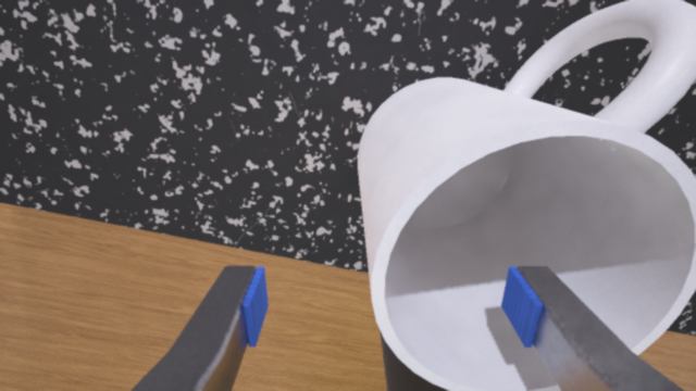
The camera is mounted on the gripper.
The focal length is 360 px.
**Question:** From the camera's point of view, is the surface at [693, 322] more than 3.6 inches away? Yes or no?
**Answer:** Yes.

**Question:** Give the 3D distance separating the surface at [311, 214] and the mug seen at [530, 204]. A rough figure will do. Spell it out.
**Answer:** Four inches.

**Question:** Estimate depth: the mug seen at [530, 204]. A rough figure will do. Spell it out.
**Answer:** Six inches.

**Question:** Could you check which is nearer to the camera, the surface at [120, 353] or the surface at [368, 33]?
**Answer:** The surface at [368, 33].

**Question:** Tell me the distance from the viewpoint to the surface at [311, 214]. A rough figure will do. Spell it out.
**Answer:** Seven inches.

